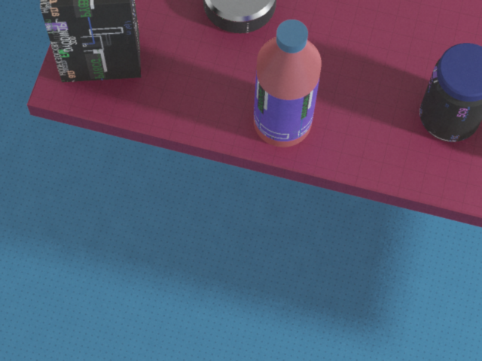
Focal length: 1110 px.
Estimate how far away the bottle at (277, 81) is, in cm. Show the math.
Physical span ≈ 6.3 cm
Edge pixels: (256, 78), (317, 87)
Span in pixels = sqrt((317 - 256)^2 + (87 - 78)^2) = 62 px
Depth = focal length * physical span / span in pixels = 1110 * 6.3 / 62 = 112.8 cm
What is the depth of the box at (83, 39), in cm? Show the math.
Physical span ≈ 9.4 cm
Edge pixels: (50, 41), (139, 36)
Span in pixels = sqrt((139 - 50)^2 + (41 - 36)^2) = 89 px
Depth = focal length * physical span / span in pixels = 1110 * 9.4 / 89 = 117.2 cm
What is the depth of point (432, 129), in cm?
121.2
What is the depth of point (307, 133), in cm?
122.3
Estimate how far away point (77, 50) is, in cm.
118.3
